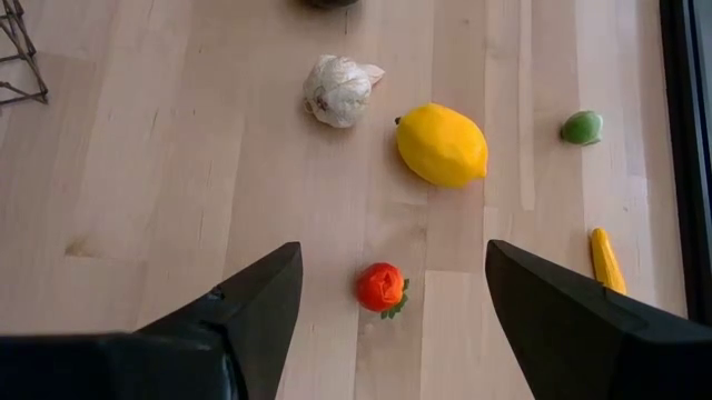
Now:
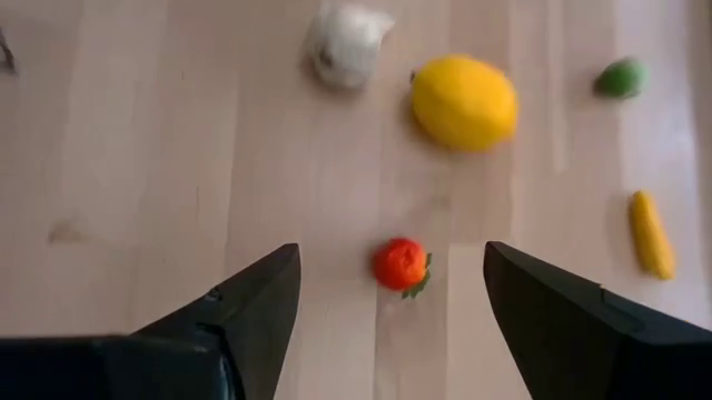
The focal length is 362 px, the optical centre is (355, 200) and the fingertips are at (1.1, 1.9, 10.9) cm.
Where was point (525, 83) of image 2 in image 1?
[497, 130]
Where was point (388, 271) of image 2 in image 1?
[369, 293]
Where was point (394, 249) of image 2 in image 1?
[375, 273]
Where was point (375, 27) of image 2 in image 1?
[366, 75]
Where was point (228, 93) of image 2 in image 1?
[233, 129]
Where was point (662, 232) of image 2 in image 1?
[618, 270]
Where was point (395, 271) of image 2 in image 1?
[375, 293]
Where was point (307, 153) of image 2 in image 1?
[301, 185]
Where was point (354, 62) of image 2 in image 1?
[346, 106]
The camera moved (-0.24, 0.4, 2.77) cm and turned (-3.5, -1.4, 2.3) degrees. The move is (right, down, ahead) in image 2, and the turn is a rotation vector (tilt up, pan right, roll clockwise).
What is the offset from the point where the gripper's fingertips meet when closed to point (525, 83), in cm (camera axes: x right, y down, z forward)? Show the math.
Same point in image 1: (497, 130)
Lens distortion: small
Without the rotation = (497, 130) rotated by (3.5, 1.4, -2.3) degrees = (506, 100)
Parallax in x = 506 - 525 = -19 px
Pixels from centre = 506 - 355 = 151 px
Depth = (focal length * move right - pixels from centre * move ahead) / parallax = (362 * (-0.24) - 151 * 2.77) / (-19) = (-86.88 - 418.27) / (-19) = -505.15 / (-19) = 26.6 cm
Right of the camera = (x - centre x) * depth / focal length = (525 - 355) * 26.6 / 362 = 12.5 cm
Down from the camera = (y - centre y) * depth / focal length = (83 - 200) * 26.6 / 362 = -8.6 cm
Offset = (right, down, depth) - fingertips = (12.5, -8.6, 26.6) - (1.1, 1.9, 10.9) = (11.4, -10.5, 15.7) cm
Would closing now pinch that exact spot? no
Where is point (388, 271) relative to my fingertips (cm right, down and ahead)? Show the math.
Same point in image 1: (369, 293)
Lens distortion: small
Without the rotation = (369, 293) rotated by (3.5, 1.4, -2.3) degrees = (381, 269)
Parallax in x = 381 - 388 = -7 px, too small to triangulate
Depth: about 20.4 cm
Right of the camera = (x - centre x) * depth / focal length = (388 - 355) * 20.4 / 362 = 1.9 cm
Down from the camera = (y - centre y) * depth / focal length = (271 - 200) * 20.4 / 362 = 4.0 cm
Offset = (right, down, depth) - fingertips = (1.9, 4.0, 20.4) - (1.1, 1.9, 10.9) = (0.8, 2.1, 9.5) cm
Would closing now pinch that exact spot? no
